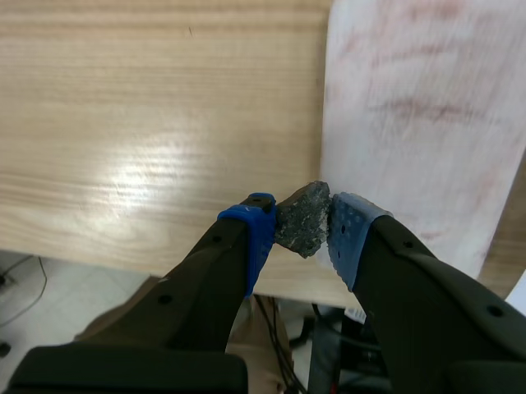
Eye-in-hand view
What's the minimum gripper opening that fits around the small dark grey mineral? [cm] Answer in a sentence.

A grasp on the small dark grey mineral requires a jaw opening of about 2.2 cm.

What is the real-world size of the small dark grey mineral at its longest? [cm] Answer in a sentence.

The true length of the small dark grey mineral, not its pixel size, is 3.2 cm.

Figure out whether the white streak plate or the small dark grey mineral is nearer the camera. Answer in a sentence.

Weighing the small dark grey mineral against the white streak plate for camera distance, the nearer is the white streak plate.

